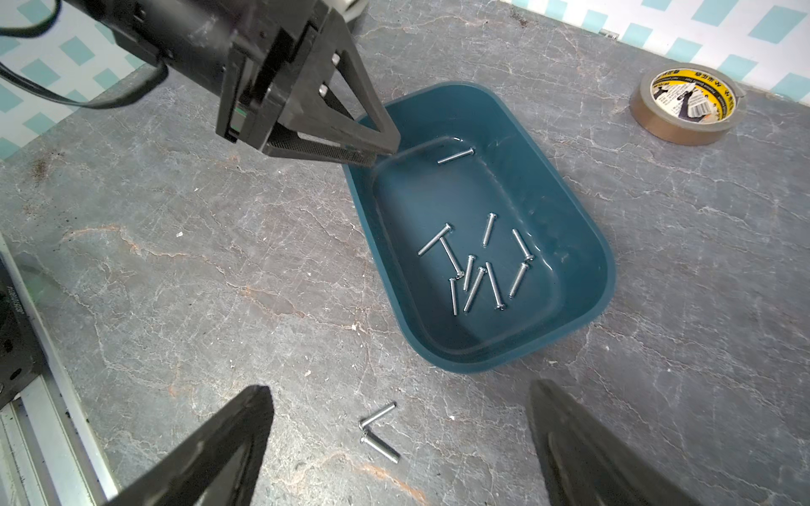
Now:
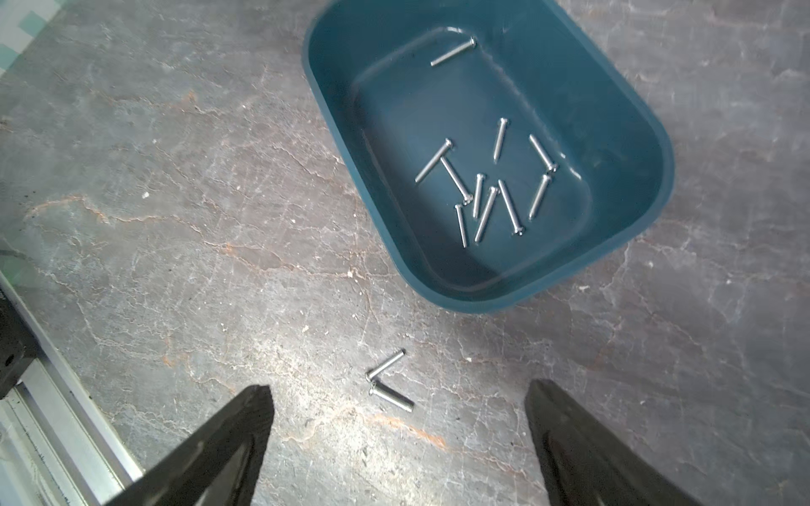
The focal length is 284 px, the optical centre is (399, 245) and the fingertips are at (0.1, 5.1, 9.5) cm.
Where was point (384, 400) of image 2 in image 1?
[373, 449]
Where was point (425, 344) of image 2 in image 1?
[414, 399]
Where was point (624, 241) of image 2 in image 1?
[584, 324]
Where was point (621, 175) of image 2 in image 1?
[582, 271]
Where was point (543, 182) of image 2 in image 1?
[522, 268]
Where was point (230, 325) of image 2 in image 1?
[238, 363]
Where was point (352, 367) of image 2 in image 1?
[347, 415]
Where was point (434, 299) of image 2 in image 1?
[426, 356]
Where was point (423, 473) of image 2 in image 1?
out of view
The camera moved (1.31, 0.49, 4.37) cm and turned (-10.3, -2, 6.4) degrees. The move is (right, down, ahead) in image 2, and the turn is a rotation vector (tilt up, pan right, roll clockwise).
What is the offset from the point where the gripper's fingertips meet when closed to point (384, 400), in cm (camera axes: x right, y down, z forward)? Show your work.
Same point in image 1: (373, 449)
Lens distortion: small, but non-square pixels can throw off triangulation
Depth by eye ~ 21.1 cm
Right of the camera ~ -1.1 cm
Down from the camera ~ 10.8 cm
Offset = (right, down, depth) - fingertips = (-1.1, 10.8, 21.1) - (0.1, 5.1, 9.5) = (-1.2, 5.7, 11.6) cm
Would closing now pinch that exact spot? no
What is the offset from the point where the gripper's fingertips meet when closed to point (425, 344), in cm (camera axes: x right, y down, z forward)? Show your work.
Same point in image 1: (414, 399)
Lens distortion: small, but non-square pixels can throw off triangulation
Depth by eye ~ 21.5 cm
Right of the camera ~ 2.0 cm
Down from the camera ~ 7.0 cm
Offset = (right, down, depth) - fingertips = (2.0, 7.0, 21.5) - (0.1, 5.1, 9.5) = (1.9, 1.9, 12.0) cm
Would closing now pinch that exact spot? no
